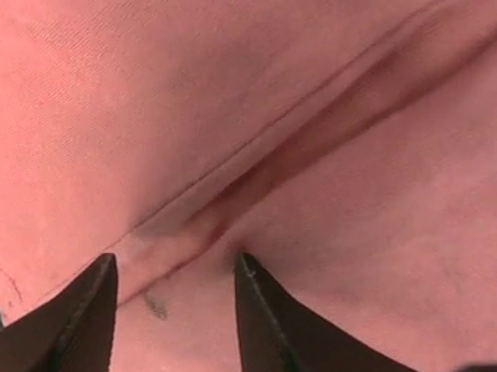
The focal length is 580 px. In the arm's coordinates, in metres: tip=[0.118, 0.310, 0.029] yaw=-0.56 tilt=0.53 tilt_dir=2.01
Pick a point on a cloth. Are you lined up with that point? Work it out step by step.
Cloth: pixel (341, 56)
Spot straight below the gripper: (199, 232)
Offset right in the picture ~ 0.031 m
Offset up in the picture ~ 0.056 m
Picture right, in the arm's axes = (cos(yaw), sin(yaw)) = (cos(-0.56), sin(-0.56)) = (0.847, -0.531)
Picture up, in the arm's axes = (-sin(yaw), cos(yaw)) = (0.531, 0.847)
Move = offset right * picture right + offset up * picture up = 0.031 * (0.847, -0.531) + 0.056 * (0.531, 0.847) = (0.056, 0.031) m
Goal = tip + move = (0.118, 0.310) + (0.056, 0.031) = (0.174, 0.341) m
Distance to move = sqrt(0.056**2 + 0.031**2) = 0.064 m
Lined up (within 0.02 m)? 0.064 >= 0.02, so no
